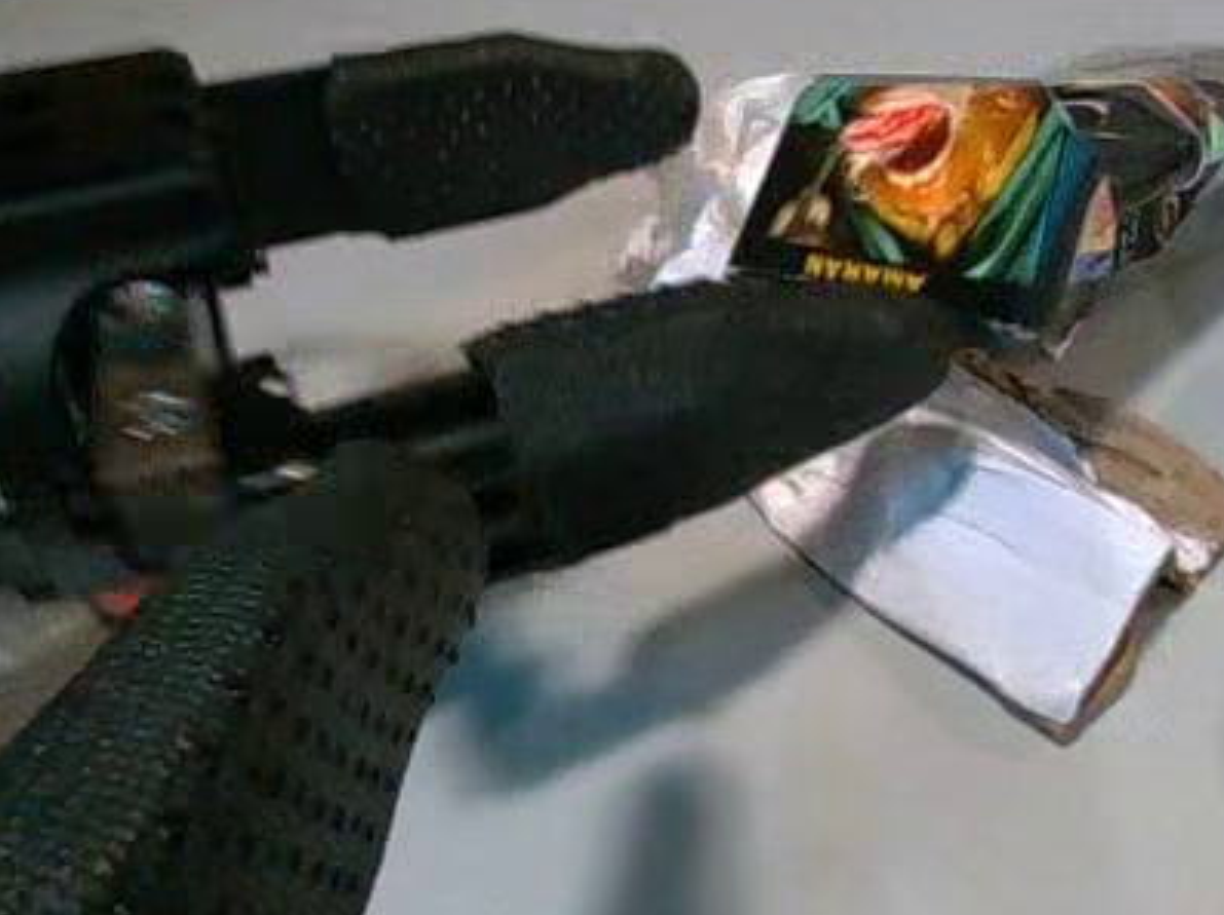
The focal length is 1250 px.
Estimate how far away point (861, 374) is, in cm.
13.9
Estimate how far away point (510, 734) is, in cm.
16.2
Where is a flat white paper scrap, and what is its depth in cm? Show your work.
Pixel: (981, 556)
Opposite edges: (902, 634), (1043, 428)
Span in pixels = sqrt((1043 - 902)**2 + (634 - 428)**2) = 250 px
Real span ~ 3.1 cm
Distance from the camera = focal length * real span / span in pixels = 1250 * 3.1 / 250 = 15.5 cm
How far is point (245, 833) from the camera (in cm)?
6.5
